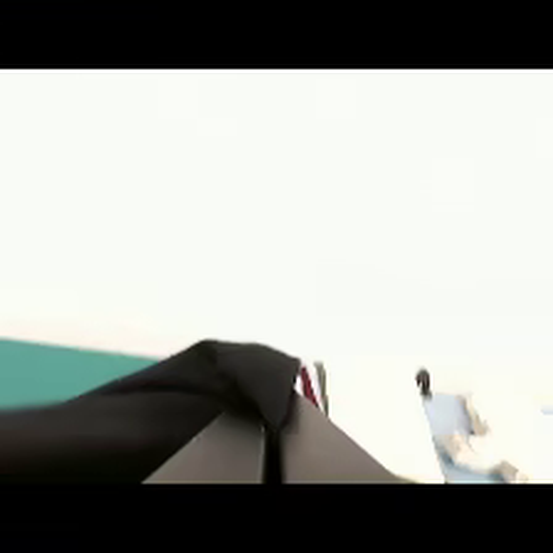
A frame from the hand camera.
**Question:** Looking at this photo, what's the depth of the surface at [238, 453]?
[A] 0.12 metres
[B] 0.02 metres
[C] 0.01 metres
[D] 0.05 metres
**Answer:** [A]

**Question:** Looking at this photo, what's the depth of the surface at [319, 425]?
[A] 0.13 metres
[B] 0.22 metres
**Answer:** [A]

**Question:** Looking at this photo, what's the depth of the surface at [211, 438]?
[A] 0.37 metres
[B] 0.66 metres
[C] 0.21 metres
[D] 0.12 metres
**Answer:** [D]

**Question:** Looking at this photo, what's the depth of the surface at [193, 455]?
[A] 0.50 metres
[B] 0.05 metres
[C] 0.24 metres
[D] 0.11 metres
**Answer:** [D]

**Question:** Looking at this photo, what's the depth of the surface at [287, 408]?
[A] 0.21 metres
[B] 0.14 metres
**Answer:** [B]

**Question:** Looking at this photo, what's the depth of the surface at [193, 450]?
[A] 0.11 metres
[B] 0.24 metres
[C] 0.17 metres
**Answer:** [A]

**Question:** The surface at [243, 462] is how far from the camera?
[A] 0.11 metres
[B] 0.05 metres
**Answer:** [A]

**Question:** how far the surface at [319, 425] from the surface at [193, 455]
[A] 0.07 metres
[B] 0.03 metres
**Answer:** [B]

